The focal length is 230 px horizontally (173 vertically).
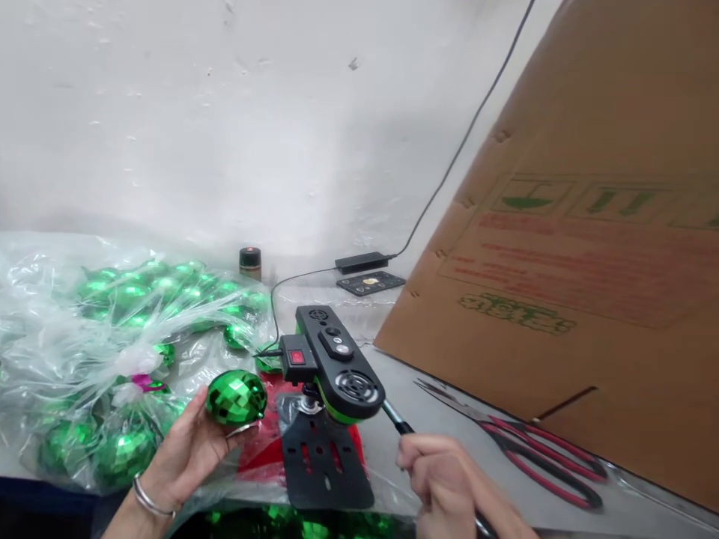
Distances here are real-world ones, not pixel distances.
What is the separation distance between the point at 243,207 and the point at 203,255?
0.245 metres

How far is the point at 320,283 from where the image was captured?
1.949 feet

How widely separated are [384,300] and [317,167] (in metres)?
0.478

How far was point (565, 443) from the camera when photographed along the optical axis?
515mm

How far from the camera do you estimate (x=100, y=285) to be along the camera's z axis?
0.286 metres

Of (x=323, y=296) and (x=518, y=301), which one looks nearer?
(x=518, y=301)

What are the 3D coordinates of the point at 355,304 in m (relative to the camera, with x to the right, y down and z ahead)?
(-0.012, 0.100, 0.550)

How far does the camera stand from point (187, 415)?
0.647 feet

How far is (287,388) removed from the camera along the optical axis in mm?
391

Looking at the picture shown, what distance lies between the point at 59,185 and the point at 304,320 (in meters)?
0.780

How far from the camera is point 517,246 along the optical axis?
41.5 centimetres

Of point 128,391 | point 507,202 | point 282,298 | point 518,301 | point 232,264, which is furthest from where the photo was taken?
point 232,264

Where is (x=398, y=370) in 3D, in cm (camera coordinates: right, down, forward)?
(6.5, 26.5, 54.6)

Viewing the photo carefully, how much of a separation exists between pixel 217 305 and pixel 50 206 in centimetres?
63.6

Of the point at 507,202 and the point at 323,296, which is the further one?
the point at 323,296

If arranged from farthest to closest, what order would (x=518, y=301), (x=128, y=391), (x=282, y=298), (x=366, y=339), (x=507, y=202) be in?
(x=366, y=339)
(x=282, y=298)
(x=518, y=301)
(x=507, y=202)
(x=128, y=391)

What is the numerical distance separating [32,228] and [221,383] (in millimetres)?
831

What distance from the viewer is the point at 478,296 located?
461mm

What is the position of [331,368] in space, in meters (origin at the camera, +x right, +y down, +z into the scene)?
(-0.026, 0.127, 0.238)

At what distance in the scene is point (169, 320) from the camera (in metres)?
0.313

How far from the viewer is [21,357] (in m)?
0.145

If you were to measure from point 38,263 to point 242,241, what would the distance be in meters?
0.505

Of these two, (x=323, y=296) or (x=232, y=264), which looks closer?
(x=323, y=296)
